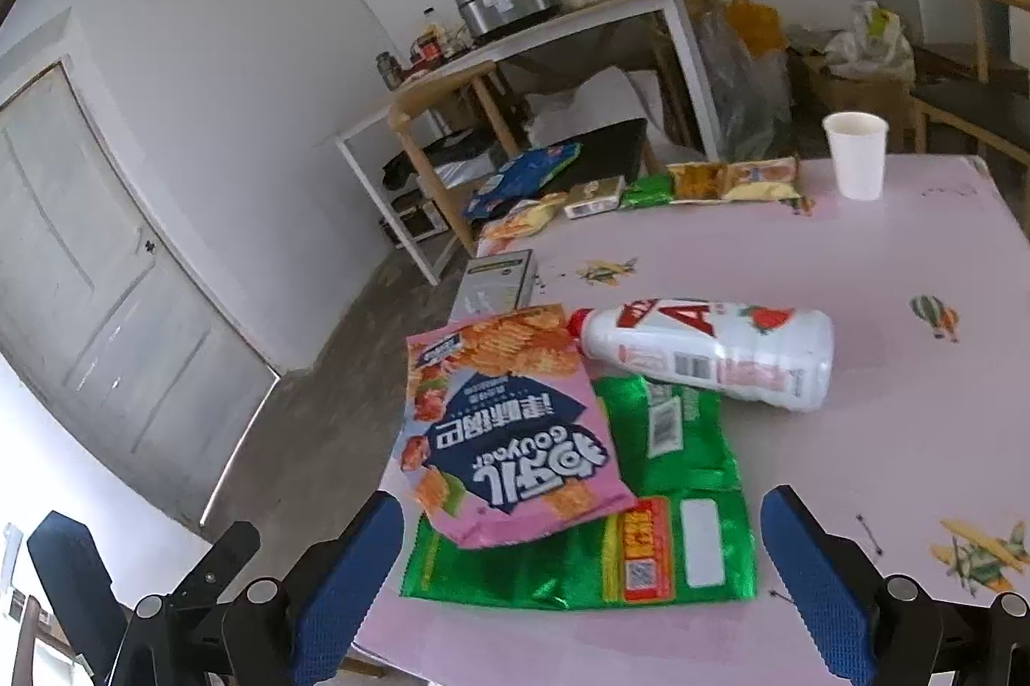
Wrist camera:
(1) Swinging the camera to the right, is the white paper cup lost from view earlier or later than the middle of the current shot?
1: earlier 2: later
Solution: 2
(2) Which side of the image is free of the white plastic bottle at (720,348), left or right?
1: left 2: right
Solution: 1
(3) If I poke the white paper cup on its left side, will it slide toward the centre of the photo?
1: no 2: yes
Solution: 1
